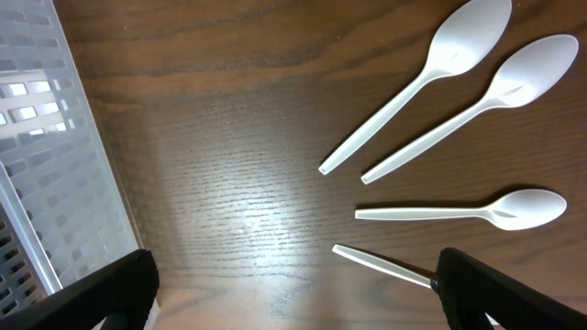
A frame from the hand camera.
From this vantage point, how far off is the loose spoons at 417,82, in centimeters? 20.8
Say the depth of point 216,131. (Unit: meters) 0.230
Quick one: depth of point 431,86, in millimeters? 210
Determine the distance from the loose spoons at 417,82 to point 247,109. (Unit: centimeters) 12.4
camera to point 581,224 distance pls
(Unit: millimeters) 240
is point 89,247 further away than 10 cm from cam Yes.
